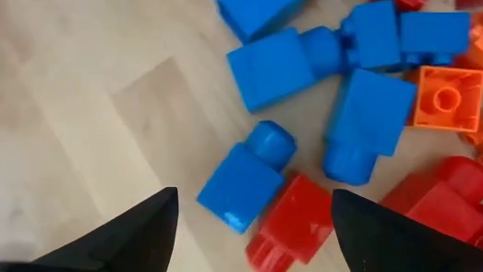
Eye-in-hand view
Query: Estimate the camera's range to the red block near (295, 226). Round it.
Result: Around 16 centimeters.
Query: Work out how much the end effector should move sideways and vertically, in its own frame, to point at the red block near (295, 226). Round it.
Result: Move the gripper 2 centimeters right and 4 centimeters down.
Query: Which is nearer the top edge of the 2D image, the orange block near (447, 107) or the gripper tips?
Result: The orange block near (447, 107) is closer to the top edge than the gripper tips.
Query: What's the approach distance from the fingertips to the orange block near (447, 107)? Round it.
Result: Looks like 6 centimeters.
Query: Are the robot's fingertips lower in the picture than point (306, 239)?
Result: No.
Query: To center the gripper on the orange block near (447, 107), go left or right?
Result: My answer: right.
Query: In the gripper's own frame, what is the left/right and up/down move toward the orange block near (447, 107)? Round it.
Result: You'd move 11 centimeters right and 2 centimeters up.
